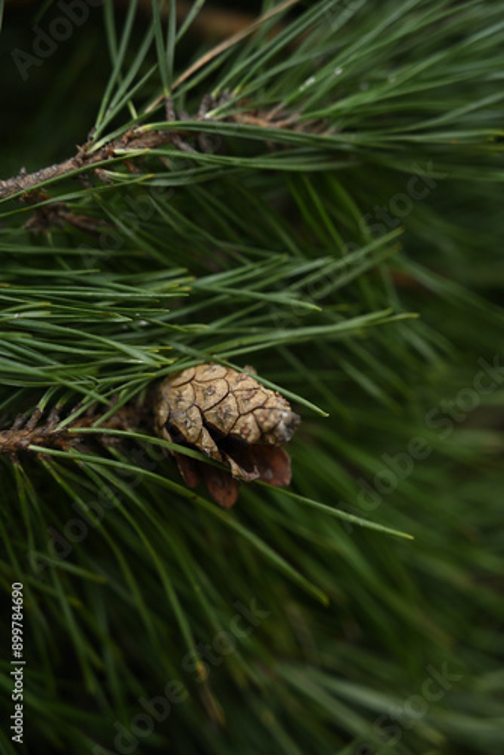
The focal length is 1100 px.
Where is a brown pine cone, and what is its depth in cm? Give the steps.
Position in the image: (225, 428)
Endpoints: (163, 381), (290, 477)
Span in the image = √((290 − 163)² + (477 − 381)²) = 159 px
Actual span ≈ 4.6 cm
Depth = focal length × actual span ÷ span in the image = 1100 × 4.6 ÷ 159 = 31.8 cm
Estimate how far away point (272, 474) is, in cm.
33.1
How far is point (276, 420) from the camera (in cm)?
30.7
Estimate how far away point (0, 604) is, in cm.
40.3
